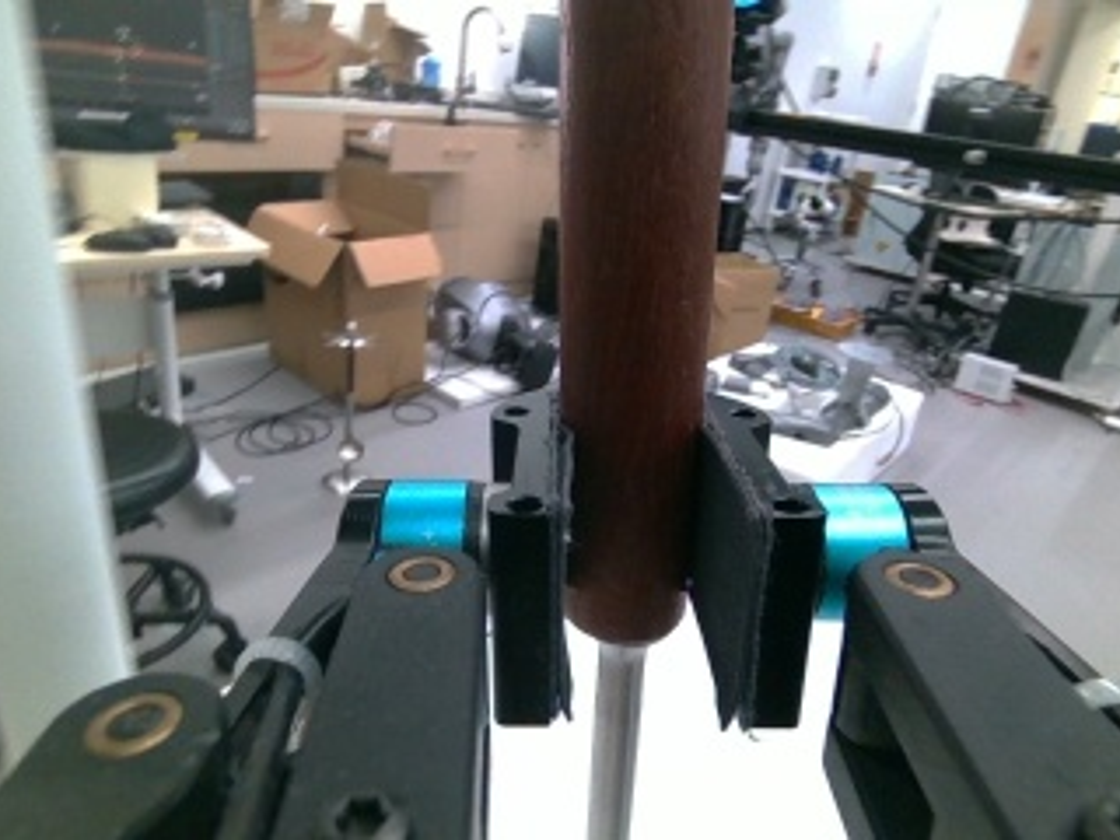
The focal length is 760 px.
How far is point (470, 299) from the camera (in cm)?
263.6
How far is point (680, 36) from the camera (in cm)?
8.0
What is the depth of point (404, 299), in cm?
225.3
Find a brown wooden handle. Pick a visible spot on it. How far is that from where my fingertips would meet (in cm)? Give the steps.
Where the fingertips would meet: at (614, 469), depth ≈ 11.4 cm
Brown wooden handle: at (645, 43), depth ≈ 8.0 cm
Forward = object depth − fingertip depth = 8.0 − 11.4 = -3.4 cm
Right of the fingertips ≈ 0.1 cm
Down from the fingertips ≈ -4.7 cm
Total distance = √(forward² + right² + down²) = √((-3.4)² + 0.1² + (-4.7)²) = 5.8 cm
